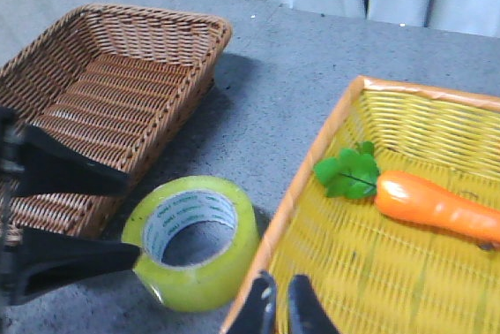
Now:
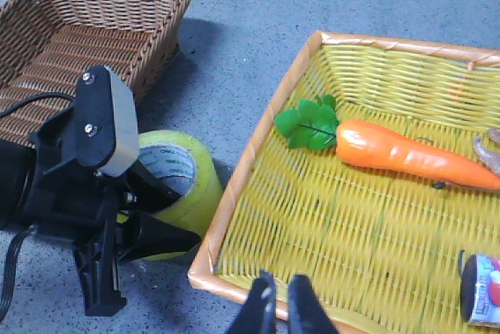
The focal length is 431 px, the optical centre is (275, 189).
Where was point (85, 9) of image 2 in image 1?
[123, 39]
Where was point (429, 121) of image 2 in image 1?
[473, 174]
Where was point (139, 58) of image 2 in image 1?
[177, 96]
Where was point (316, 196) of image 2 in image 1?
[352, 248]
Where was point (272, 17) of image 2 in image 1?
[309, 55]
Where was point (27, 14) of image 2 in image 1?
[66, 42]
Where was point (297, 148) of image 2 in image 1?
[335, 196]
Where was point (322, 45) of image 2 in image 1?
[364, 91]
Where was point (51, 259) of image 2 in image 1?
[75, 299]
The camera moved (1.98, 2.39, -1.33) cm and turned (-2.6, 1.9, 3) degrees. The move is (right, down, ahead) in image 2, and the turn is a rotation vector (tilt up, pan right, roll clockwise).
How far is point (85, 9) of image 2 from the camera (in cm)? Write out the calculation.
In image 1: (123, 39)
Lens distortion: small
With the camera's turn undone = (123, 39) rotated by (2.6, -1.9, -3) degrees = (96, 23)
Disparity in y = 23 - 9 = 14 px
Pixels from centre = 23 - 189 = -166 px
Depth = (focal length * move down - pixels from centre * move ahead) / disparity = (431 * 2.39 - (-166) * (-1.33)) / 14 = (1030.09 - 220.78) / 14 = 809.31 / 14 = 57.8 cm
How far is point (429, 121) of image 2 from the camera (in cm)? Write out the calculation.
In image 1: (473, 174)
Lens distortion: small
With the camera's turn undone = (473, 174) rotated by (2.6, -1.9, -3) degrees = (455, 145)
Disparity in x = 455 - 429 = 26 px
Pixels from centre = 455 - 275 = 180 px
Depth = (focal length * move right - pixels from centre * move ahead) / disparity = (431 * 1.98 - 180 * (-1.33)) / 26 = (853.38 - (-239.4)) / 26 = 1092.78 / 26 = 42.0 cm
